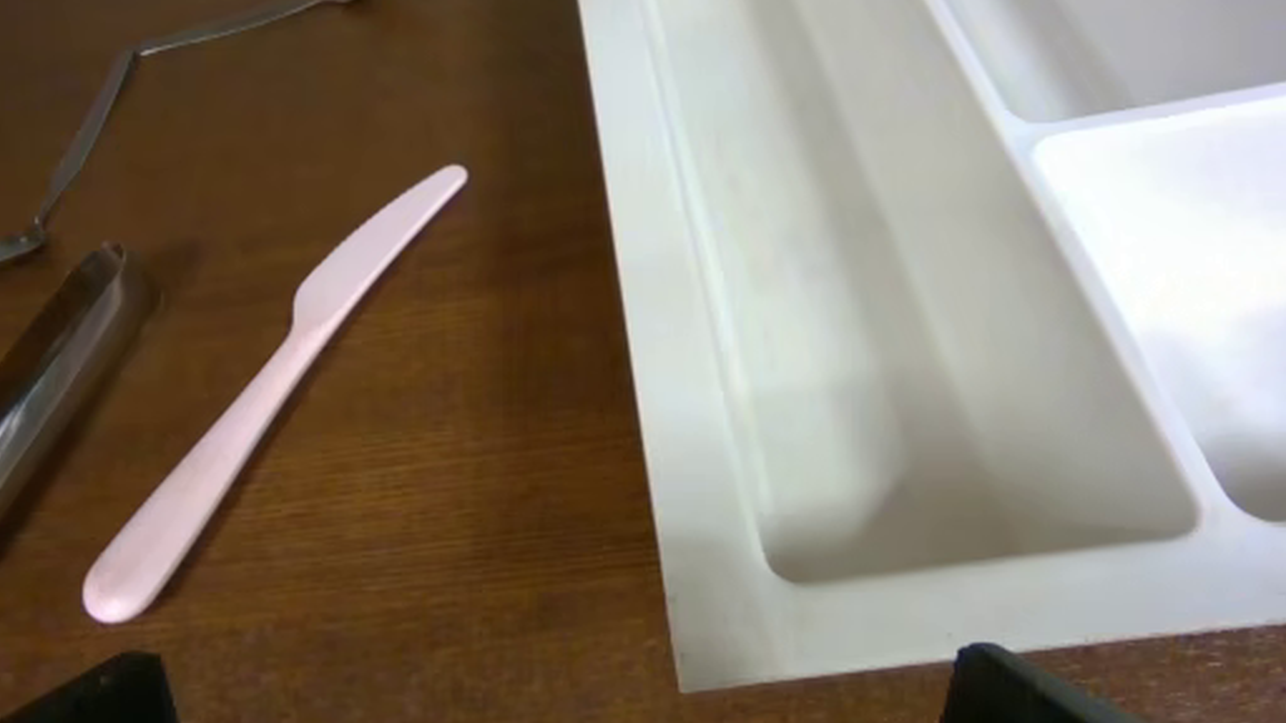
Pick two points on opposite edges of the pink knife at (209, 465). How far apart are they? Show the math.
Physical span ~ 16.4 cm
Endpoints: (96, 618), (420, 183)
Span in pixels = sqrt((420 - 96)**2 + (618 - 183)**2) = 542 px
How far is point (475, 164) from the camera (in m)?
0.28
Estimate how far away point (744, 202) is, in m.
0.25
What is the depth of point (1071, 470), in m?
0.17
